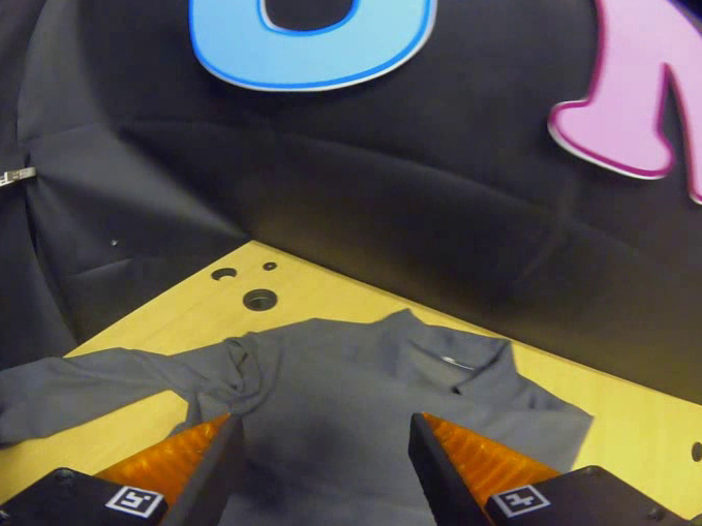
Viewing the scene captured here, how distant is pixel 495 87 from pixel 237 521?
1.574 feet

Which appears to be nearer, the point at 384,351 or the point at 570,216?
the point at 570,216

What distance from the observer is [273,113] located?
0.34m

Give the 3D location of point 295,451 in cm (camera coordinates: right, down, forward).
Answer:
(-5.1, 20.8, 27.1)

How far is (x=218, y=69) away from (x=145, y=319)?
416 millimetres

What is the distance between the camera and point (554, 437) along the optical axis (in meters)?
0.29

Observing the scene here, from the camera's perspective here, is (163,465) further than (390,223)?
No

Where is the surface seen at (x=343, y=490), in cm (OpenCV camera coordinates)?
(-0.2, 23.4, 23.5)

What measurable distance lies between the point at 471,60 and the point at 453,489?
12.23 inches

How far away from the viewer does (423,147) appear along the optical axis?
30.1 cm

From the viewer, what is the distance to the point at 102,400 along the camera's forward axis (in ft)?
0.93

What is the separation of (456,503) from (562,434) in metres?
0.35

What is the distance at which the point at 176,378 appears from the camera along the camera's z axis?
0.33m

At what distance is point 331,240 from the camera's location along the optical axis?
0.48m

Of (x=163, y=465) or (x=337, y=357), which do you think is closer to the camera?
(x=163, y=465)

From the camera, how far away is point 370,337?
16.61 inches

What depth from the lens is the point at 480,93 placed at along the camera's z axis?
233 mm
